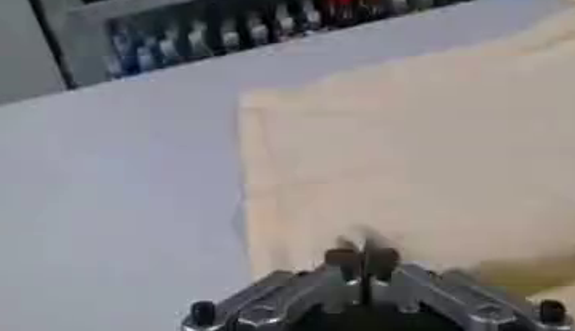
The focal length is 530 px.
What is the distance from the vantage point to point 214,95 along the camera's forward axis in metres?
0.47

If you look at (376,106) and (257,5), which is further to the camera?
(257,5)

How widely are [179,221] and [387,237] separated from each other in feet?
0.42

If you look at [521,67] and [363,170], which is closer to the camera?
[363,170]

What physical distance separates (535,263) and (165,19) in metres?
1.35

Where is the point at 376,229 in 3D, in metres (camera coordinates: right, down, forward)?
(0.047, 0.033, 0.279)

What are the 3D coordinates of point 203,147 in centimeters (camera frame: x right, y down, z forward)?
(-6.1, -1.4, 39.6)

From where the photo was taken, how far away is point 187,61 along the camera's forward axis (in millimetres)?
1287

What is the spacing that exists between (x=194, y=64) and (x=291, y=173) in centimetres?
25.2

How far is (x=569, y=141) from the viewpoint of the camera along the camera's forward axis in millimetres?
305

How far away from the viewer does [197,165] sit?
0.38m

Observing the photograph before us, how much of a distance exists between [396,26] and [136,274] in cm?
35.8

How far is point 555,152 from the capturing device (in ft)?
0.98

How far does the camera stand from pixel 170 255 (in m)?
0.30

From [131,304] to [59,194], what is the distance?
0.476ft

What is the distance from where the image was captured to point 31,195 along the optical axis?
391 millimetres

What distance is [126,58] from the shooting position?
133.1 centimetres

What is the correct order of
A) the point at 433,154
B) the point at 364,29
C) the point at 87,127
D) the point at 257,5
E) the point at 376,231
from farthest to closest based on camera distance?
1. the point at 257,5
2. the point at 364,29
3. the point at 87,127
4. the point at 433,154
5. the point at 376,231

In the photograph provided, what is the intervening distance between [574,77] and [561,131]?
0.07m

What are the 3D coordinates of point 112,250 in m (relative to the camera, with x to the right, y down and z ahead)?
(-0.100, 0.048, 0.316)

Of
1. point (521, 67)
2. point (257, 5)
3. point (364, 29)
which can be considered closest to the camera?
point (521, 67)

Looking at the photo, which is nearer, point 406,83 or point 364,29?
point 406,83

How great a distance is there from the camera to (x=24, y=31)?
1.83m
